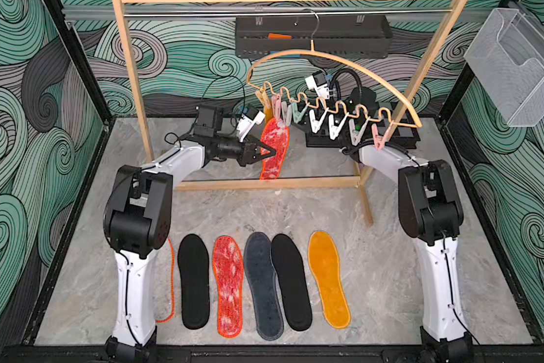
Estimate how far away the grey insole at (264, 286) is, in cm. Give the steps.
True size ≈ 25.8 cm
Edges: (255, 231), (274, 340)
Size in the image = √((274 − 255)² + (340 − 231)²) = 111 px
Focal length ≈ 360 px
Distance from the camera = focal length × true size ÷ size in the image = 360 × 25.8 ÷ 111 = 83.7 cm
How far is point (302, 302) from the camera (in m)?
0.83
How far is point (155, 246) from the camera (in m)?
0.58
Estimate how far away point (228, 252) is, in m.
0.92
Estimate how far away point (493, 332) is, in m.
0.80
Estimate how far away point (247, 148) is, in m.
0.86
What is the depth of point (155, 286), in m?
0.86
